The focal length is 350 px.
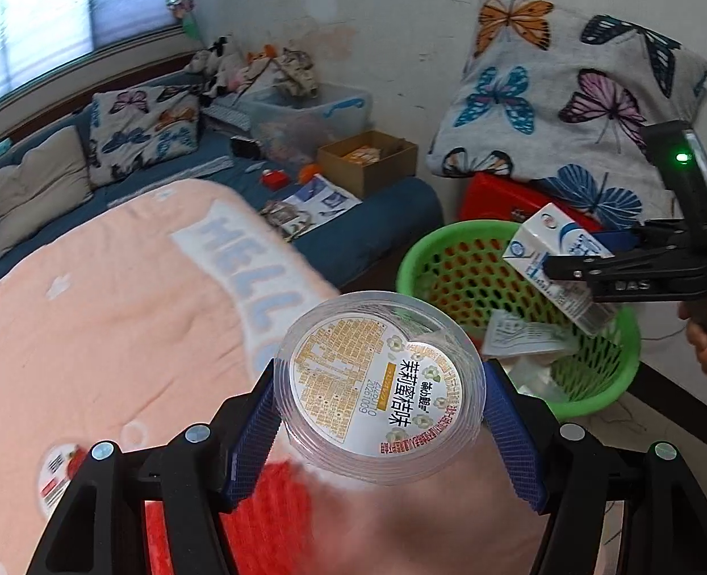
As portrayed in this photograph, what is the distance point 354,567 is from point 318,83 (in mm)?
1467

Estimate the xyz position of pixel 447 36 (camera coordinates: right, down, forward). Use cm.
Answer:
(25.1, -70.5, 77.2)

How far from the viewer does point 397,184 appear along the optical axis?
1.061 metres

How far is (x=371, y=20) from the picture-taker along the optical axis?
91.0 cm

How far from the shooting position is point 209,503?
2.25 inches

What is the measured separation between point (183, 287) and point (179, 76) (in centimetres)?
177.1

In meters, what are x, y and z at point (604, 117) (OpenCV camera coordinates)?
(0.454, -0.312, 0.461)

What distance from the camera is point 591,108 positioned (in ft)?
1.537

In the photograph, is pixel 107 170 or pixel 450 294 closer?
pixel 450 294

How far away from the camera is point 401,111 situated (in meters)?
1.046

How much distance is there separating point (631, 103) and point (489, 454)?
26.21 inches

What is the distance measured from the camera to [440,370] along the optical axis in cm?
11.2

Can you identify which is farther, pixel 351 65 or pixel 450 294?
pixel 351 65

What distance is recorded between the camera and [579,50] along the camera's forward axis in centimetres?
43.8

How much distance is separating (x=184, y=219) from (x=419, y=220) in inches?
29.15

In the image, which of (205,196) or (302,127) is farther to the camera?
(302,127)

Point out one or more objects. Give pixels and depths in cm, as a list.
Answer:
- green basket (519, 321): 39.9 cm

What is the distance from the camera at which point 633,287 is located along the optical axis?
15.7 cm
